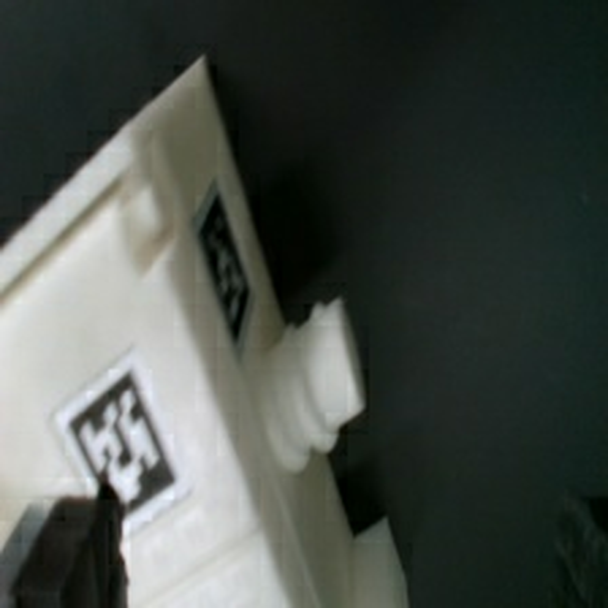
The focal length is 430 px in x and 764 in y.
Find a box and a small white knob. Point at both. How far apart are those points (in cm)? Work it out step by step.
Box: at (137, 327), depth: about 9.6 cm
Small white knob: at (321, 381), depth: about 12.0 cm
Difference across the image: about 4.3 cm
Depth difference = 12.0 - 9.6 = 2.4 cm
Straight-line distance = sqrt(difference across the image^2 + depth difference^2) = sqrt(4.3^2 + 2.4^2) = 4.9 cm
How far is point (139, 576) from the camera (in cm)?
11.4
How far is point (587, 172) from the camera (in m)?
0.14
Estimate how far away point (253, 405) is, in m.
0.12
